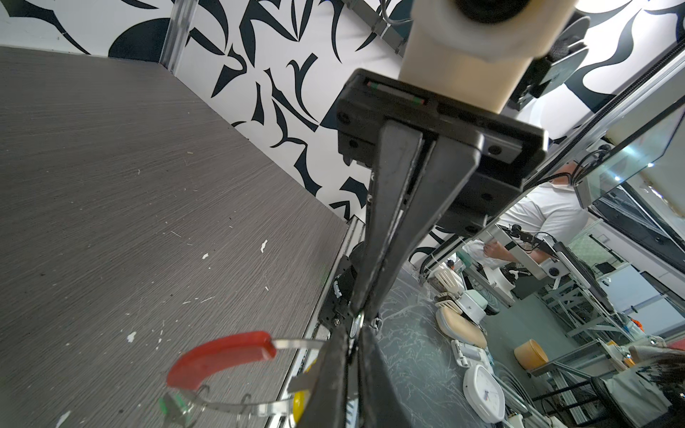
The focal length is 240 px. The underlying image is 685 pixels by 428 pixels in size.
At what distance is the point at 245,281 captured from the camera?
16.37 inches

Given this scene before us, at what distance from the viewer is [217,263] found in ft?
1.330

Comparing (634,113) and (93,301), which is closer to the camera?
(93,301)

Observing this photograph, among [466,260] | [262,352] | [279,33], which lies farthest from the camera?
[466,260]

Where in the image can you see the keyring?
(222,352)

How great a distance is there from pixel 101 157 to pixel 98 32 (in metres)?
0.377

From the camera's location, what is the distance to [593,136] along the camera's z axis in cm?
57.7

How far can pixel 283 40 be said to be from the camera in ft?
2.185

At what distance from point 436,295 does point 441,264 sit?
95 mm

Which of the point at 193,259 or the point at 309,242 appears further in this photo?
the point at 309,242

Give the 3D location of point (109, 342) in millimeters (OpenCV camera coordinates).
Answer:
(-270, 144, 266)

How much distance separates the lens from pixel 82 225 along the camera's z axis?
321mm

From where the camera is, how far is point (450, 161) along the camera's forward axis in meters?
0.101

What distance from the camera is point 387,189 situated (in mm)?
102

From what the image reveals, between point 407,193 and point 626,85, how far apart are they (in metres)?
0.803

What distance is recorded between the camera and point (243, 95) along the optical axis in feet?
2.438

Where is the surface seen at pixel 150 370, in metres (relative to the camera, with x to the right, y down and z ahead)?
(-0.229, 0.176, 0.272)

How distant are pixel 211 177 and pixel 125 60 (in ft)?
1.315
